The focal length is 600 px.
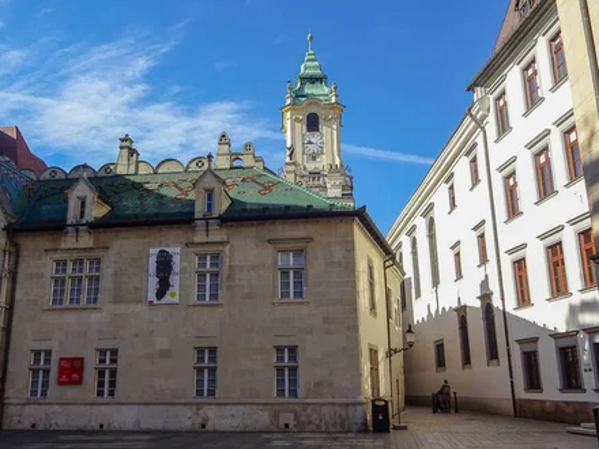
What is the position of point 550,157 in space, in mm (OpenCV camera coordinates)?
(9780, -2631, 24272)

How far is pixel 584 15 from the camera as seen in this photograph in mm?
12510

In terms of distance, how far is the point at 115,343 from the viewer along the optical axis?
900 inches

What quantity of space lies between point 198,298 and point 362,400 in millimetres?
7220

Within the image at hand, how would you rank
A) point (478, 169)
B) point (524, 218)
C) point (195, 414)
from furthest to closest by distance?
1. point (478, 169)
2. point (524, 218)
3. point (195, 414)

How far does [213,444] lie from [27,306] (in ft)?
35.9

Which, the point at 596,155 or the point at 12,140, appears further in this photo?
the point at 12,140

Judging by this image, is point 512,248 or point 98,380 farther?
point 512,248

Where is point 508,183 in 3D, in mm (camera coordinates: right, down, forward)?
(9437, -1880, 28039)

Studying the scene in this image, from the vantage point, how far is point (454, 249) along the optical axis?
116 feet

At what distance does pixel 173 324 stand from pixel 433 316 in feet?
68.2

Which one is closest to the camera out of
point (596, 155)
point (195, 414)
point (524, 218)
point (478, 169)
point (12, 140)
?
point (596, 155)

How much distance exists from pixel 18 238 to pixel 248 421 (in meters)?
12.2

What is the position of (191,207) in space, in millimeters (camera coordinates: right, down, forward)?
(-4530, -710, 25052)

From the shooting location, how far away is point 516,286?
27096mm

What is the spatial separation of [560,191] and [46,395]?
21.1 m

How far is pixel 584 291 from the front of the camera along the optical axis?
72.3 feet

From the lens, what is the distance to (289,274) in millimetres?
23220

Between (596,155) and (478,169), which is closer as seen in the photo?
(596,155)

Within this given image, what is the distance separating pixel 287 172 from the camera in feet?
94.1

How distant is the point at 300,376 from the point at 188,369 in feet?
13.7

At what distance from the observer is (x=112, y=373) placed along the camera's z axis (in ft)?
74.9

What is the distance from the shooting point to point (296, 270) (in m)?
23.2
